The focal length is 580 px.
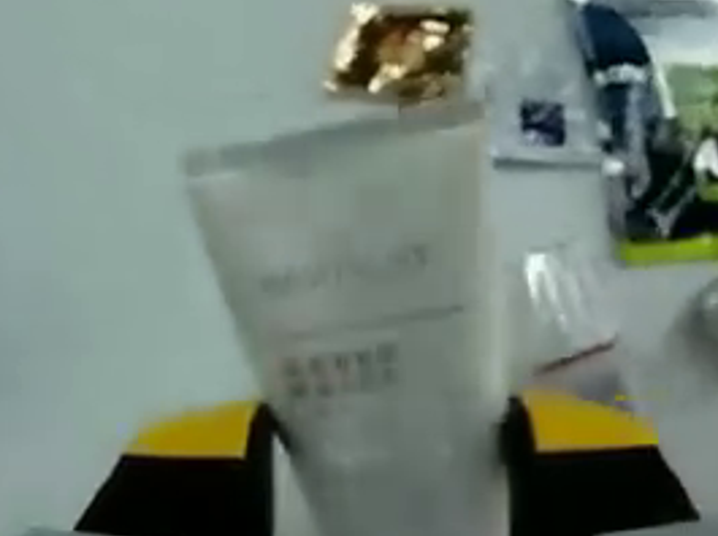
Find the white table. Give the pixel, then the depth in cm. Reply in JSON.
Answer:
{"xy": [112, 33], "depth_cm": 30.9}

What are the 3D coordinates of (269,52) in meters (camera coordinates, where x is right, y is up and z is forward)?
(-0.048, 0.111, 0.285)

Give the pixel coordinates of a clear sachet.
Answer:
[537, 120]

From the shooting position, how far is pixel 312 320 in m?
0.106

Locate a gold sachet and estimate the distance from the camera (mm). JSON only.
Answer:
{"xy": [399, 50], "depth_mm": 272}

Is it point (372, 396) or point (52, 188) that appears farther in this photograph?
point (52, 188)

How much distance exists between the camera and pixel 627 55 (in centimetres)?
24.8

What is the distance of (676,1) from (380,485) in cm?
28.8

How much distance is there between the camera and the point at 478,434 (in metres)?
0.113

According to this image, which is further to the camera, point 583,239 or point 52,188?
point 52,188

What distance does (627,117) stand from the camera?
0.776 ft

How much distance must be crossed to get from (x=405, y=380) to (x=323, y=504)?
0.039 meters

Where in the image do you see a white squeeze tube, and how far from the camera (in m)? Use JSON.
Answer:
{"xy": [350, 277], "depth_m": 0.104}

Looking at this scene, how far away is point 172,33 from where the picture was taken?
30.1cm

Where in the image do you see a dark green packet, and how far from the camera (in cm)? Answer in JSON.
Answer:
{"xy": [684, 131], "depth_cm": 23.0}

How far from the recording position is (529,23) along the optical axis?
0.268 meters

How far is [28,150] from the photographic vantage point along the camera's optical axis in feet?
0.934

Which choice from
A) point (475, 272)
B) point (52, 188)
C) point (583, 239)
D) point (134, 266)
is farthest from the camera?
point (52, 188)

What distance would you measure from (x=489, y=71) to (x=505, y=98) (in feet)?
0.060

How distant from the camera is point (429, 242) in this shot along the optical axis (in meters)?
0.101

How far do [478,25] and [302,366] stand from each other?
0.745 ft

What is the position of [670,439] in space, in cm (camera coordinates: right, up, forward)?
(11.5, -7.1, 19.0)
